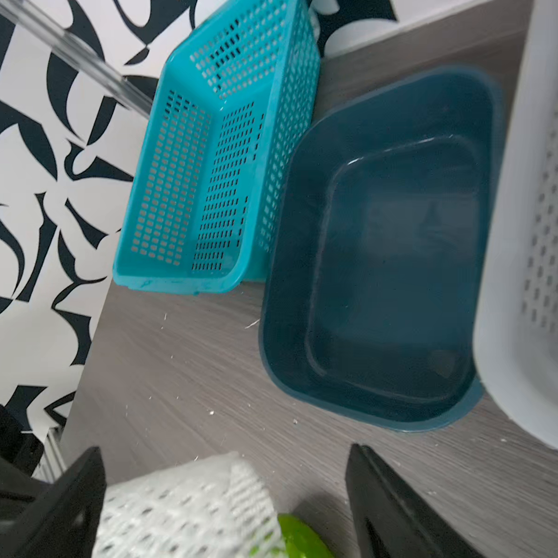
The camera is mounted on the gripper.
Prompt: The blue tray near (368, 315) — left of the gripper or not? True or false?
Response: false

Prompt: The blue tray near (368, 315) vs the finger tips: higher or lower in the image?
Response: In the image, the blue tray near (368, 315) appears higher than the finger tips.

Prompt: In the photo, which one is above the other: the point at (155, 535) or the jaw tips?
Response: The jaw tips appear above the point at (155, 535) in the photo.

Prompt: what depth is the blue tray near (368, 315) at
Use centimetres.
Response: Roughly 28.8 centimetres from the viewpoint.

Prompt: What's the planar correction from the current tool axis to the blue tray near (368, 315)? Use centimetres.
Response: Move 12.3 centimetres to the right and 6.6 centimetres down.

